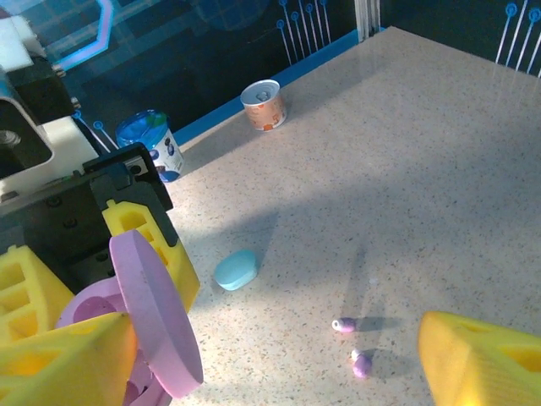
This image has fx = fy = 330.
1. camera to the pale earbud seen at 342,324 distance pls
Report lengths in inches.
14.0 inches
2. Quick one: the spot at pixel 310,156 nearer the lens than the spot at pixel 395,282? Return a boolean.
false
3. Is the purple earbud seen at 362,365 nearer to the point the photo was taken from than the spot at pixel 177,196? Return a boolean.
true
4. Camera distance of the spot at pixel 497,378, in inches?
2.5 inches
